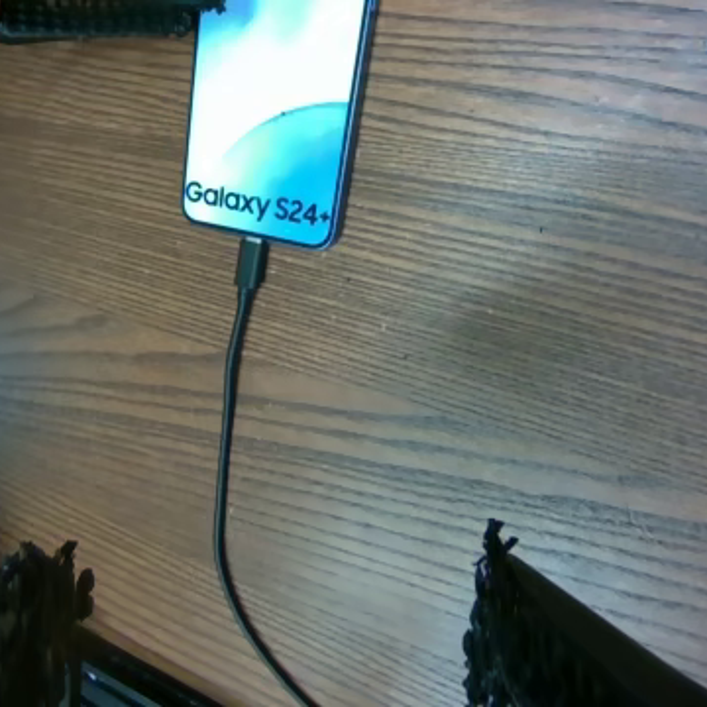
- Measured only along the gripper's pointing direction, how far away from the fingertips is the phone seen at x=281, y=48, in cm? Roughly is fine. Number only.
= 20
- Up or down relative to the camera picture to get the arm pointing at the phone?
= up
